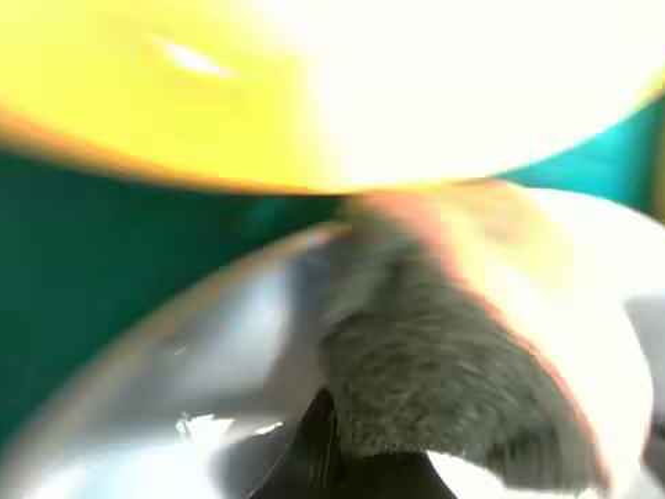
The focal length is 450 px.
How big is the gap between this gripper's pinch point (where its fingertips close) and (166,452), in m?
0.043

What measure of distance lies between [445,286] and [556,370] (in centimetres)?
2.9

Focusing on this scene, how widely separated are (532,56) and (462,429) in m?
0.077

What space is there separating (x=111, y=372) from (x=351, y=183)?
0.063 metres

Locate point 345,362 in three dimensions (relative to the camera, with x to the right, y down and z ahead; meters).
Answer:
(0.003, 0.022, 0.087)

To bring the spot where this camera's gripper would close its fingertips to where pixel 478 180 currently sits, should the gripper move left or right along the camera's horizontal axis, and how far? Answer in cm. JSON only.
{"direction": "right", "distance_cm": 2.9}

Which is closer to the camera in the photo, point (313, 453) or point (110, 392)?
point (313, 453)

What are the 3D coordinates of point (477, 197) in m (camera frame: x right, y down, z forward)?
(0.031, -0.011, 0.094)

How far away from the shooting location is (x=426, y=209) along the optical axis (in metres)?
0.091

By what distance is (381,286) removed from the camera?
0.289ft

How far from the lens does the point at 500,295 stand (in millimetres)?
84

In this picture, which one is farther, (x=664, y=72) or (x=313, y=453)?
(x=664, y=72)

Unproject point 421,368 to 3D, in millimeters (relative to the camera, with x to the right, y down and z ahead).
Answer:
(17, 22, 82)

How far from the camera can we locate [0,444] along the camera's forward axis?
0.094 meters

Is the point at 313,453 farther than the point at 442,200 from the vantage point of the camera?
No

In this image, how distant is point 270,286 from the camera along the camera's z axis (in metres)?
0.096

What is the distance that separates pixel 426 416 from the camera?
81mm

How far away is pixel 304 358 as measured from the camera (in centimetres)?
10.1

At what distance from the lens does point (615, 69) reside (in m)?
0.097

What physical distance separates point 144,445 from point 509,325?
0.269 ft

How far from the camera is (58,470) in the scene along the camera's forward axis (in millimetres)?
96

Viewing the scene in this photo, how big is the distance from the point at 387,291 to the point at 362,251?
0.033ft

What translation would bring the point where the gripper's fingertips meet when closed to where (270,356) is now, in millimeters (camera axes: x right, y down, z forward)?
(-17, -10, 6)
